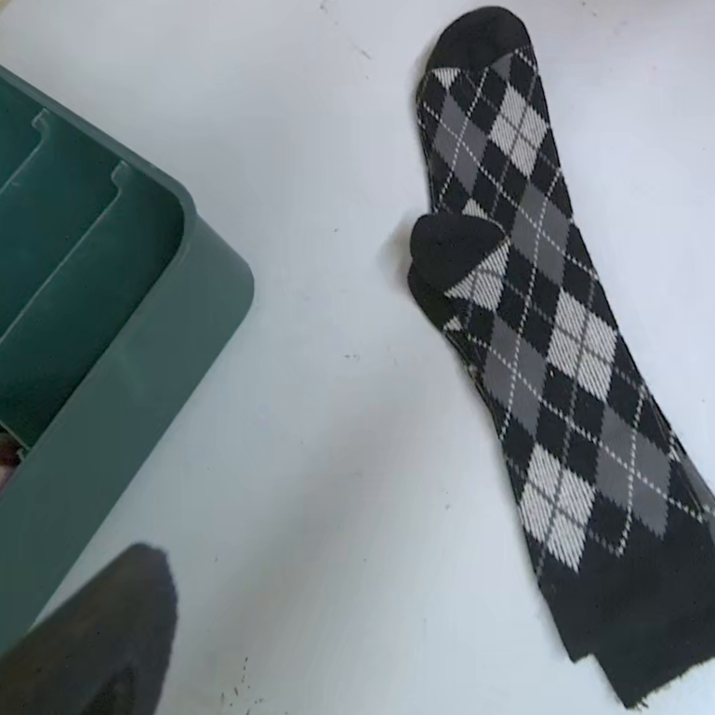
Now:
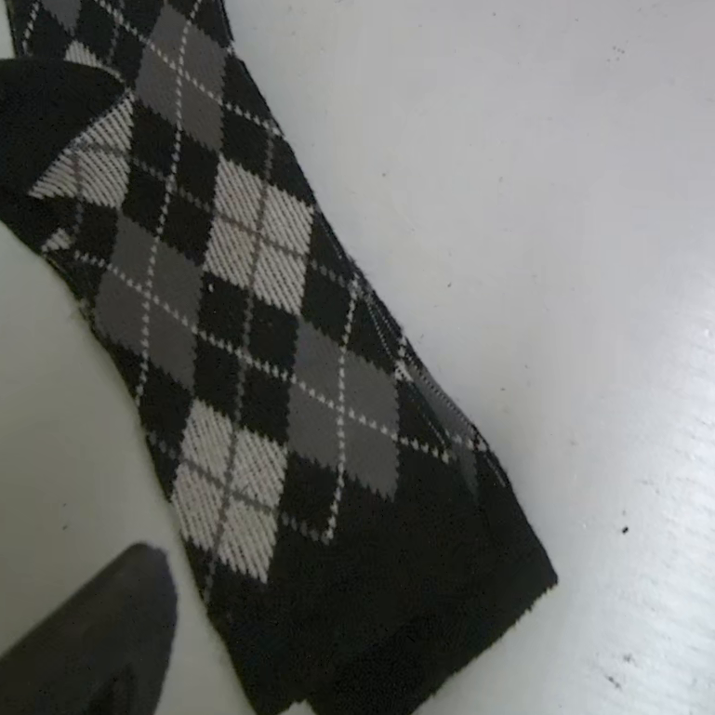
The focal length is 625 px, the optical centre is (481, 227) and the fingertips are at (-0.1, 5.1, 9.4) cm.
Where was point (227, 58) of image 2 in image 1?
[569, 225]
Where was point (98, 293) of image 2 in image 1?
[485, 364]
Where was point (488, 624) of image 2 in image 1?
out of view
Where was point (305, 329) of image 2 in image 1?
[609, 412]
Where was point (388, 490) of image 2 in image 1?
[659, 531]
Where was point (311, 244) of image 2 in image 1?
[614, 357]
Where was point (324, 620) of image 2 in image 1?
[613, 606]
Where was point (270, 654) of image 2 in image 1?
[577, 619]
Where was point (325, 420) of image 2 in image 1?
[621, 475]
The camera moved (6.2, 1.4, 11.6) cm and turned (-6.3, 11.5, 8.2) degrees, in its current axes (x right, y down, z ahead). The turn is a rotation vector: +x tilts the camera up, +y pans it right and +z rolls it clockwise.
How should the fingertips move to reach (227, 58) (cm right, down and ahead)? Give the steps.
Same point in image 1: (569, 225)
Lens distortion: small
Without the rotation = (569, 225) rotated by (6.3, -11.5, -8.2) degrees = (437, 153)
Disparity in x = 437 - 227 = 210 px
Pixels from centre = 437 - 481 = -44 px
Depth = (focal length * move right - pixels from centre * move ahead) / disparity = (625 * 6.2 - (-44) * 11.6) / 210 = (3875 - (-510.4)) / 210 = 4385.4 / 210 = 20.9 cm
Right of the camera: about -8.5 cm
Down from the camera: about -5.3 cm
From the fingertips = (right, down, depth) - fingertips = (-8.5, -5.3, 20.9) - (-0.1, 5.1, 9.4) = (-8.4, -10.4, 11.5) cm
If I closed now, would that point be between the fingertips? no
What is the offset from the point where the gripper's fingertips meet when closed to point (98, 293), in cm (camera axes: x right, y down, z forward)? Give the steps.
Same point in image 1: (485, 364)
Lens distortion: small
Without the rotation = (485, 364) rotated by (6.3, -11.5, -8.2) degrees = (374, 302)
Disparity in x = 374 - 98 = 276 px
Pixels from centre = 374 - 481 = -107 px
Depth = (focal length * move right - pixels from centre * move ahead) / disparity = (625 * 6.2 - (-107) * 11.6) / 276 = (3875 - (-1241.2)) / 276 = 5116.2 / 276 = 18.5 cm
Right of the camera: about -11.4 cm
Down from the camera: about 1.8 cm
From the fingertips = (right, down, depth) - fingertips = (-11.4, 1.8, 18.5) - (-0.1, 5.1, 9.4) = (-11.3, -3.3, 9.1) cm
If I closed now, would that point be between the fingertips? no
